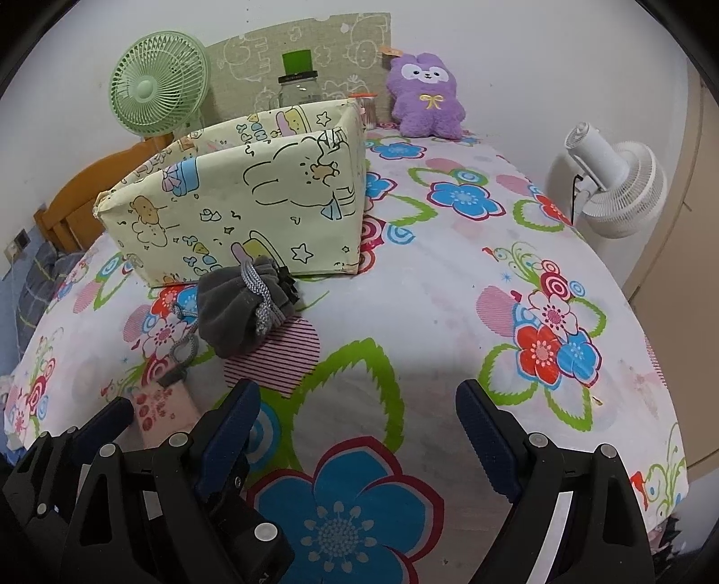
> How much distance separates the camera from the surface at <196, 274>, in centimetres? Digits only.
18.1
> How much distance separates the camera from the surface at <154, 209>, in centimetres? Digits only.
13.3
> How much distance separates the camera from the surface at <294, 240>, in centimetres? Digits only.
16.0
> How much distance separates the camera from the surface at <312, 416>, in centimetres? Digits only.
12.4
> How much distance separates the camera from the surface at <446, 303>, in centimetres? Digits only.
16.4
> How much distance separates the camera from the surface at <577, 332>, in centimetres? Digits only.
13.8
